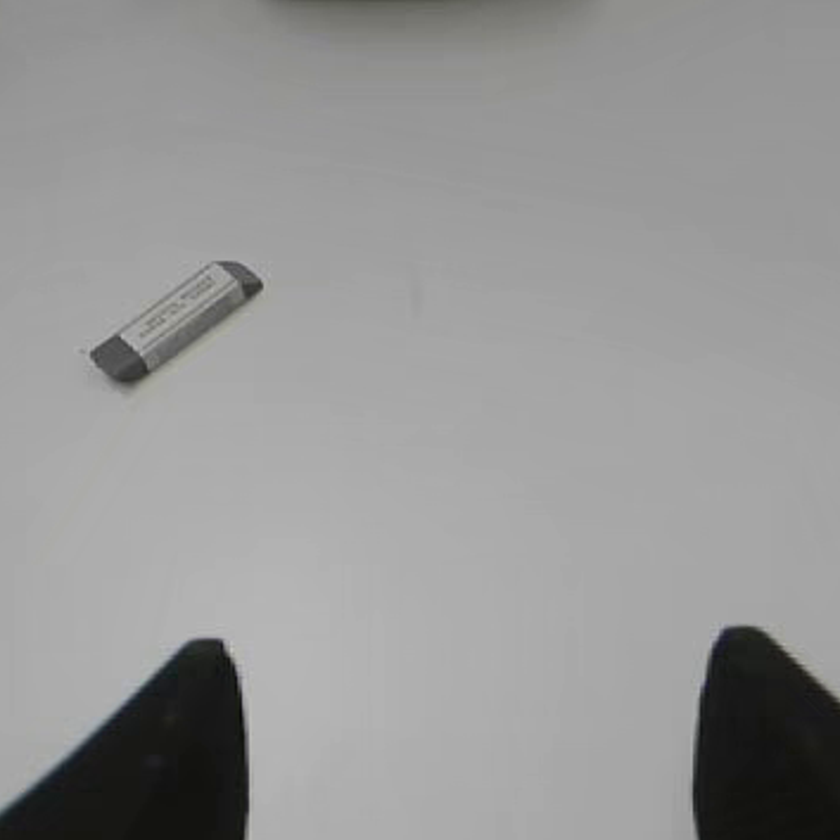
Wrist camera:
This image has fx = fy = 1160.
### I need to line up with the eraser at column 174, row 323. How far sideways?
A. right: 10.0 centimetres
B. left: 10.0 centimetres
B

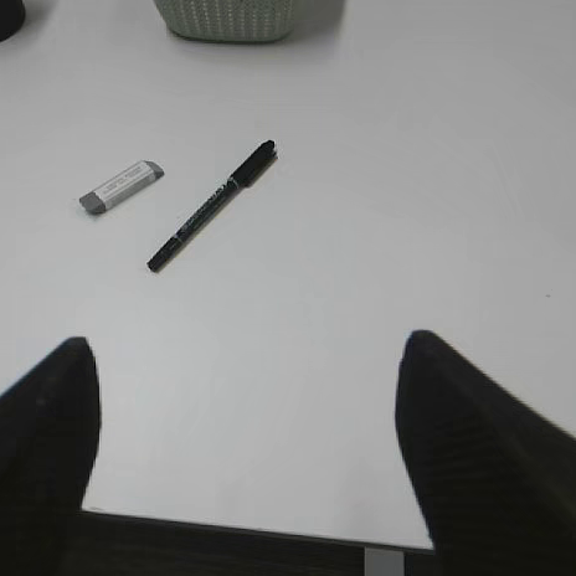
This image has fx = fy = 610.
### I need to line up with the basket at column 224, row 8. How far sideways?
Left: 1.3 centimetres.

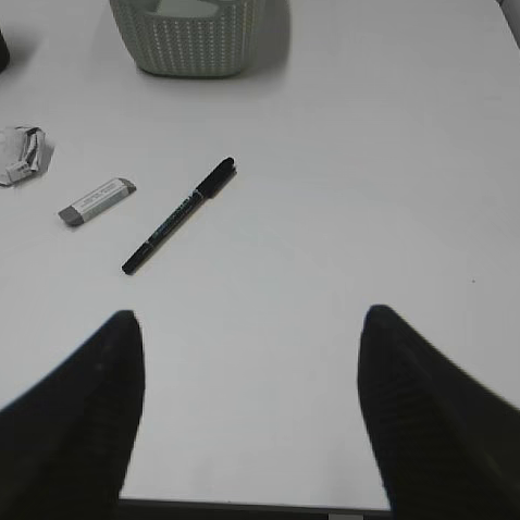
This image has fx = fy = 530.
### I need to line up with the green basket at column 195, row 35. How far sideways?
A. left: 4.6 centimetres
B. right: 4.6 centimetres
A

